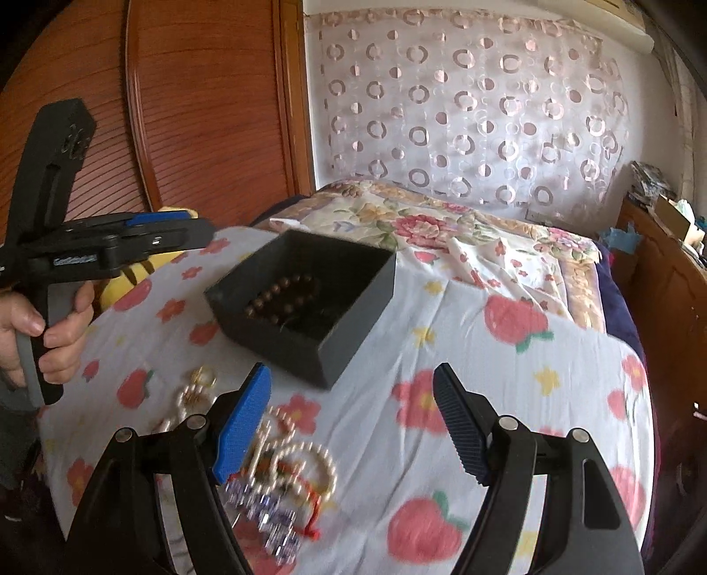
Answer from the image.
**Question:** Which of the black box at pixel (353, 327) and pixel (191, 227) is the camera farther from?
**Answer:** black box at pixel (353, 327)

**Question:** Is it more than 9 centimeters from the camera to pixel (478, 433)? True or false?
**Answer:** false

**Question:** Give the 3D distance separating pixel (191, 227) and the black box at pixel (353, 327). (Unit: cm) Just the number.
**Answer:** 13.2

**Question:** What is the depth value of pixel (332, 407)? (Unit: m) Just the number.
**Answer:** 0.191

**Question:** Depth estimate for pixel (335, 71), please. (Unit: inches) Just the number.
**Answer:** 60.5

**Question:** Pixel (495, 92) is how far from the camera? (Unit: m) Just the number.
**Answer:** 1.187

